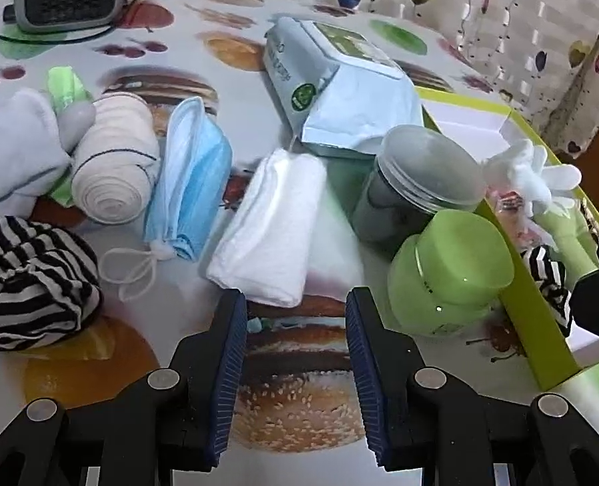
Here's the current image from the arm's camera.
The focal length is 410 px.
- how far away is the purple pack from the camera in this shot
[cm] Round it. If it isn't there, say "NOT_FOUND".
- NOT_FOUND
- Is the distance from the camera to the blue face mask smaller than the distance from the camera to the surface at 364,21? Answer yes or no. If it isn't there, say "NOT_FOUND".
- yes
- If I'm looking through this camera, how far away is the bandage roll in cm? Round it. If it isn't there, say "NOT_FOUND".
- 18 centimeters
